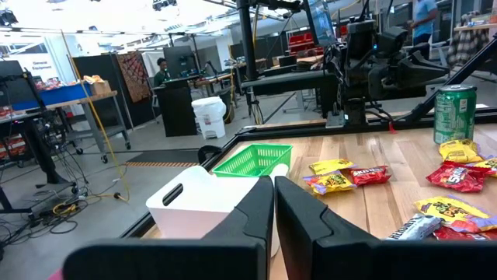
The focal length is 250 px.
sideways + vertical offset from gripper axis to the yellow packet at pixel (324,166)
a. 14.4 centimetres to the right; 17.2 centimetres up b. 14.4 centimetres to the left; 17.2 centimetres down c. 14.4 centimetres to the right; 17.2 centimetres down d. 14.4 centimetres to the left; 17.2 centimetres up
c

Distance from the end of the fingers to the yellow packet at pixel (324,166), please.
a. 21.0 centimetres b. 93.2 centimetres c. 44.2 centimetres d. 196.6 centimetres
c

